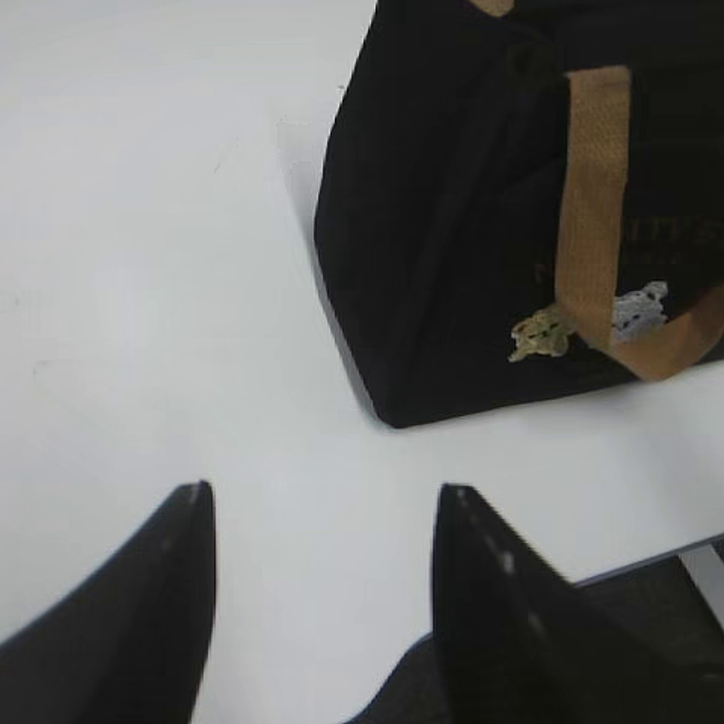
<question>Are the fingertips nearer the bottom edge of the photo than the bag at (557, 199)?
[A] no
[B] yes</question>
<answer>[B] yes</answer>
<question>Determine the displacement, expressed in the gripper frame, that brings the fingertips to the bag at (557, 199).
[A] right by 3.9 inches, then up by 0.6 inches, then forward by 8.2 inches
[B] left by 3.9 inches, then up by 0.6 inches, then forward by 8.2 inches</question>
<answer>[A] right by 3.9 inches, then up by 0.6 inches, then forward by 8.2 inches</answer>
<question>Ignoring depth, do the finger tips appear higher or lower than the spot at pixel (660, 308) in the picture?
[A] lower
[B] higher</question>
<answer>[A] lower</answer>
